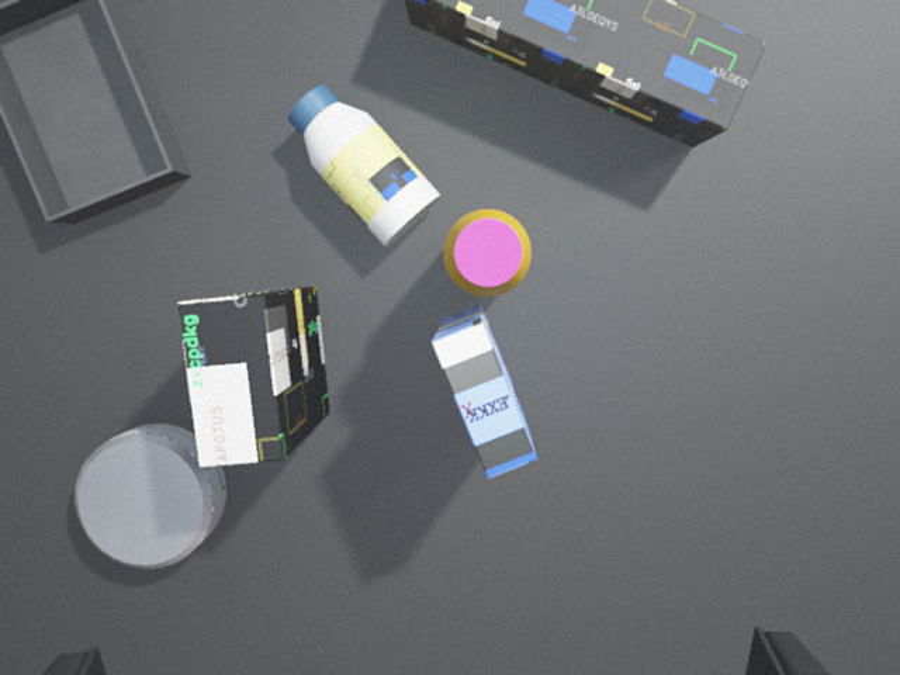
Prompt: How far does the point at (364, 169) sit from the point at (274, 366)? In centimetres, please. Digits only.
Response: 12.8

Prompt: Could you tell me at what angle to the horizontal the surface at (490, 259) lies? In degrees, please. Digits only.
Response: 0

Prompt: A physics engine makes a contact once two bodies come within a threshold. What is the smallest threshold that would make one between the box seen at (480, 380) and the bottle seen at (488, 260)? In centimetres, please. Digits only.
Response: 0.9

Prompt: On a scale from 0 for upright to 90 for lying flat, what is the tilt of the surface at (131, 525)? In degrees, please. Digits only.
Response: 90

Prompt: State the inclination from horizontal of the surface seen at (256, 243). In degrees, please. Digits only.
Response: 0

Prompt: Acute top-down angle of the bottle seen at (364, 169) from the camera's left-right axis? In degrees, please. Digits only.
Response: 48

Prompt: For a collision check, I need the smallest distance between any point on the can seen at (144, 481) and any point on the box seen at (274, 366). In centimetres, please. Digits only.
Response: 3.9

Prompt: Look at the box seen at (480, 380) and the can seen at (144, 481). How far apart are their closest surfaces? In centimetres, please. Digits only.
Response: 16.7

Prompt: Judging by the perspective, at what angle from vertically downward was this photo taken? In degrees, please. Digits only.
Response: 6

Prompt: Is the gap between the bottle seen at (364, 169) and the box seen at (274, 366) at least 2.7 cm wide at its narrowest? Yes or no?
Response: yes

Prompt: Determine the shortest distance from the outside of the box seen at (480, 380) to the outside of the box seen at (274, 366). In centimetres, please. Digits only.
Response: 7.8

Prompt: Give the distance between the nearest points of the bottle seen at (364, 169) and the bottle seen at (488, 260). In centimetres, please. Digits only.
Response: 2.2

